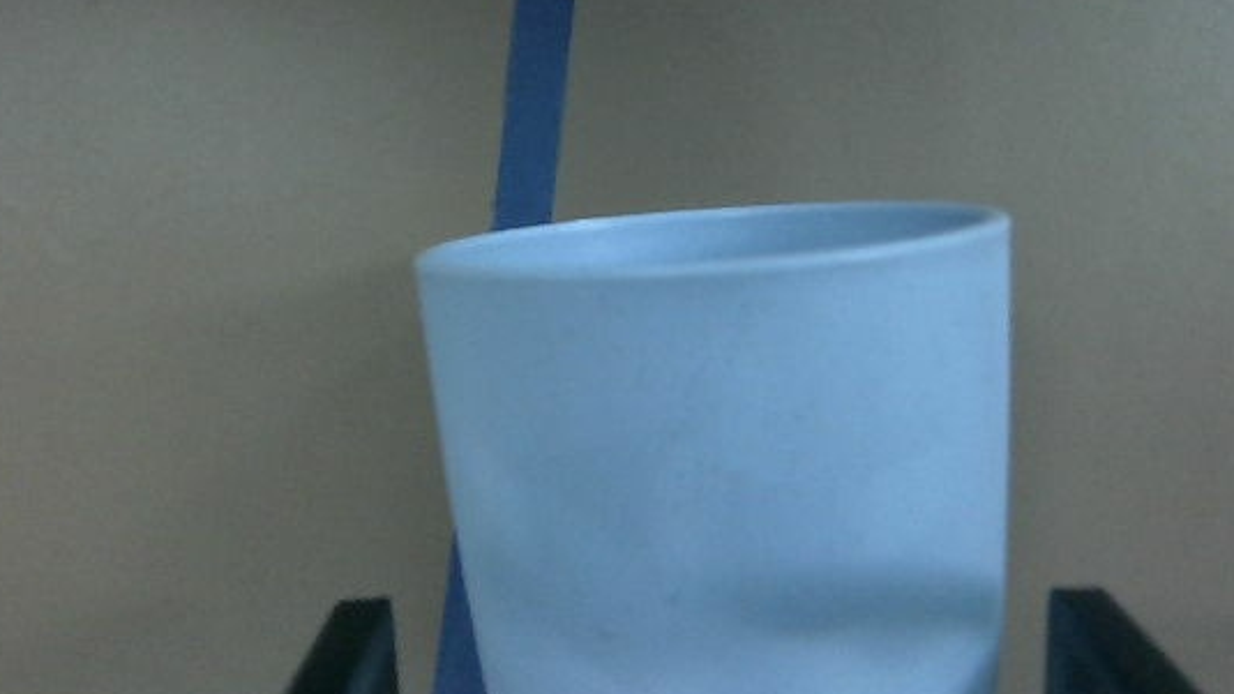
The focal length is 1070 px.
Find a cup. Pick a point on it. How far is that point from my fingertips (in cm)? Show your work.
Where the fingertips would meet: at (714, 620), depth ≈ 16.0 cm
Cup: at (725, 425), depth ≈ 12.1 cm
Ahead = object depth - fingertip depth = 12.1 - 16.0 = -3.9 cm
Right of the fingertips ≈ -0.2 cm
Down from the fingertips ≈ -3.6 cm
Straight-line distance = √(ahead² + right² + down²) = √((-3.9)² + (-0.2)² + (-3.6)²) = 5.3 cm
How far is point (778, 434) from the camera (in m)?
0.121
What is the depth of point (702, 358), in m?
0.121
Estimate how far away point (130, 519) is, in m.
0.175
